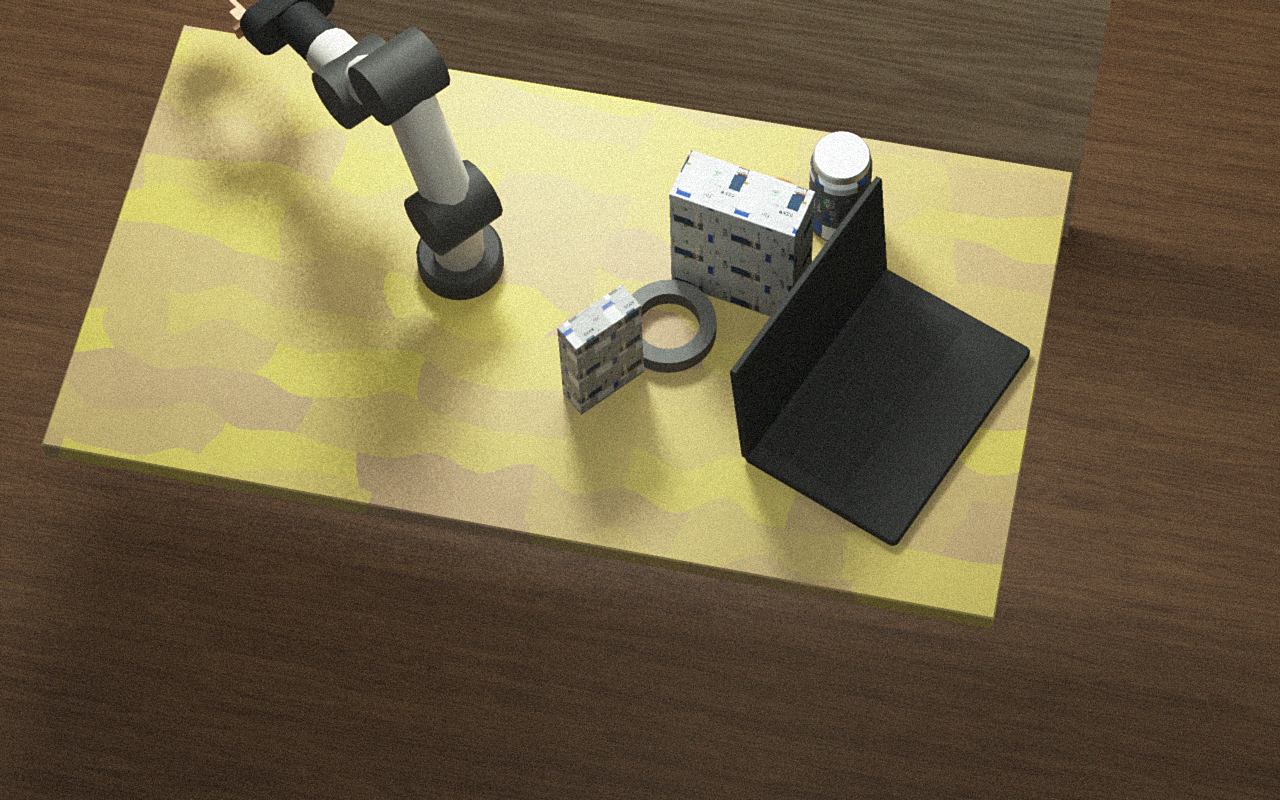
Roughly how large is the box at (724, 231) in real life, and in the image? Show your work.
Physical size ≈ 18.1 cm
Opposite edges: (670, 213), (811, 260)
Size in the image = √((811 − 670)² + (260 − 213)²) = 149 px
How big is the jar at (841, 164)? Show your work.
Physical size ≈ 11.3 cm
Opposite edges: (841, 132), (841, 223)
Size in the image = 223 − 132 = 91 px
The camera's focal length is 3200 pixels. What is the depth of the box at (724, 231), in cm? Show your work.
Depth = focal length × physical size / size in the image = 3200 × 18.1 / 149 = 388.7 cm
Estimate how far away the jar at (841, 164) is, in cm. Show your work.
Depth = focal length × physical size / size in the image = 3200 × 11.3 / 91 = 397.4 cm
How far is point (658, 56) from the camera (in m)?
4.527
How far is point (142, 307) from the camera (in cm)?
388.2
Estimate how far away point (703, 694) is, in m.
4.381
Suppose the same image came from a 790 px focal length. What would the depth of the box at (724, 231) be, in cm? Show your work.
Depth = focal length × physical size / size in the image = 790 × 18.1 / 149 = 96.0 cm
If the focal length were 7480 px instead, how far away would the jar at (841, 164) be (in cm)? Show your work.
Depth = focal length × physical size / size in the image = 7480 × 11.3 / 91 = 928.8 cm
